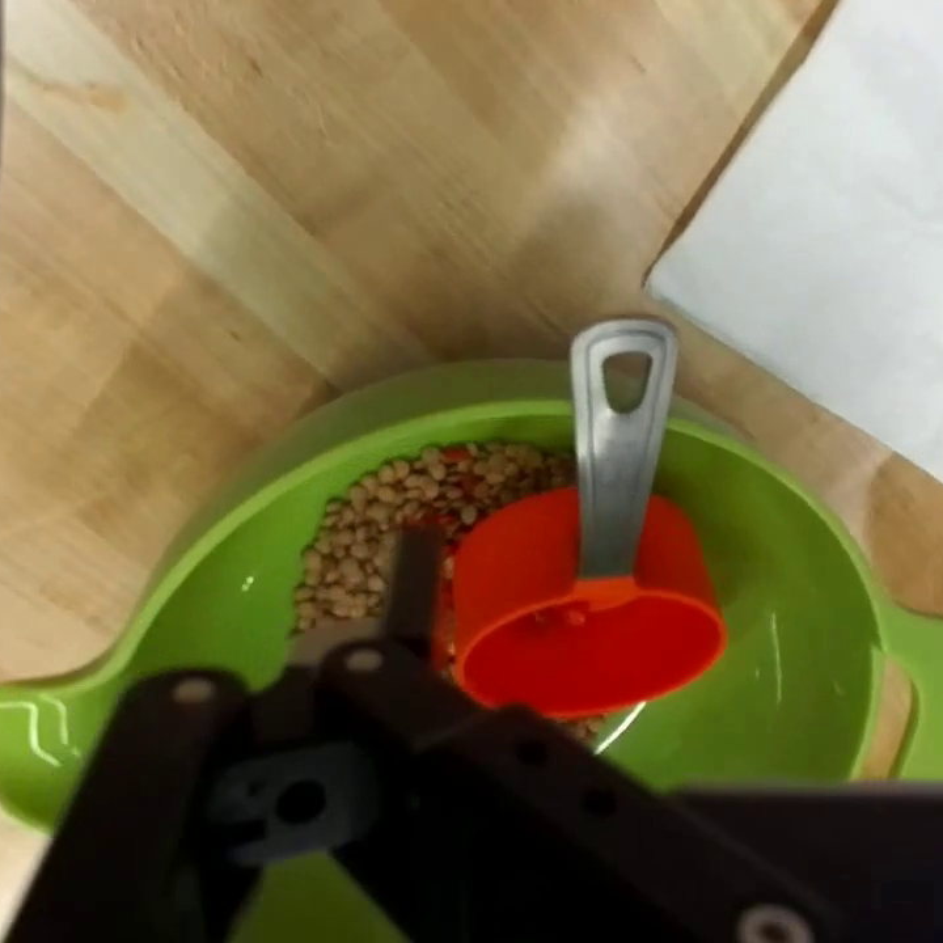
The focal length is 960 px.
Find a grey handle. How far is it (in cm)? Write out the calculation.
Location: (620, 436)
Edges: (575, 449), (659, 449)
Size in the image = 659 - 575 = 84 px
True size ≈ 1.7 cm
Depth = focal length × true size / size in the image = 960 × 1.7 / 84 = 19.4 cm
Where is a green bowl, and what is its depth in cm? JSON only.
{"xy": [772, 718], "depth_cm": 28.1}
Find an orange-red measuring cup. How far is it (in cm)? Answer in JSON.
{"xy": [591, 630], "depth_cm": 29.6}
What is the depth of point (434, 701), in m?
0.107
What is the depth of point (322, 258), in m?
0.256
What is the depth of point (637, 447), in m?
0.193
